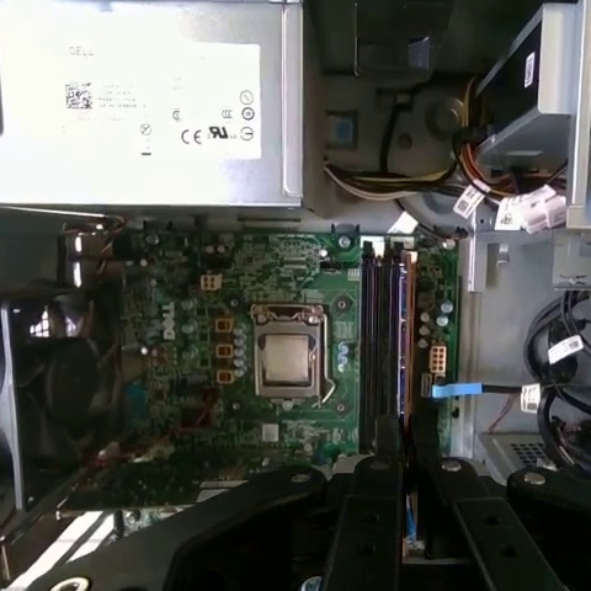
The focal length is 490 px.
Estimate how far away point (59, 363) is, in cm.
23.3
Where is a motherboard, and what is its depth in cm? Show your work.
Location: (272, 344)
Endpoints: (140, 369), (455, 376)
Size in pixels = √((455 - 140)² + (376 - 369)²) = 315 px
Real size ≈ 22.5 cm
Distance from the camera = focal length · real size / size in pixels = 490 · 22.5 / 315 = 35.0 cm
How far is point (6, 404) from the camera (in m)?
0.205
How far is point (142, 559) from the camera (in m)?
0.079
